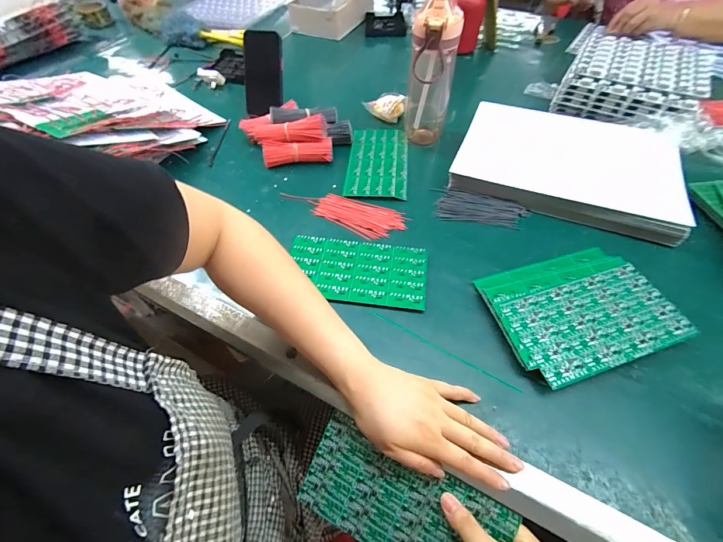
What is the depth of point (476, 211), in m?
0.52
